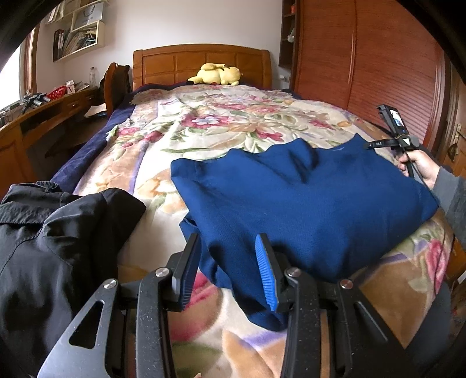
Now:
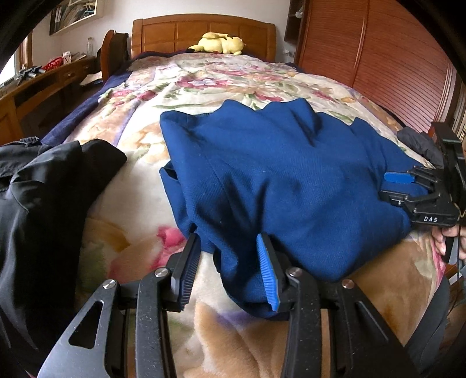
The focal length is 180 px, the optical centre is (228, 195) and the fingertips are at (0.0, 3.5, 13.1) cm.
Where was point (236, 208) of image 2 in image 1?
[249, 251]
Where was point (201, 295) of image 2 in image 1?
[225, 325]
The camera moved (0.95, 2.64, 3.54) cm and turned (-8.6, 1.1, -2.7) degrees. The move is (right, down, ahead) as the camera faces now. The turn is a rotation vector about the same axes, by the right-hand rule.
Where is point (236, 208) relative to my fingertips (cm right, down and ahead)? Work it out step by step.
Same point in image 1: (249, 251)
Lens distortion: too large to triangulate
Estimated depth ≈ 11.9 cm
Right of the camera = (x - centre x) × depth / focal length = (236 - 228) × 11.9 / 180 = 0.5 cm
Down from the camera = (y - centre y) × depth / focal length = (208 - 195) × 11.9 / 180 = 0.9 cm
From the fingertips = (right, down, depth) - fingertips = (0.5, 0.9, 11.9) - (0.0, 3.5, 13.1) = (0.5, -2.6, -1.2) cm
Between the fingers? no
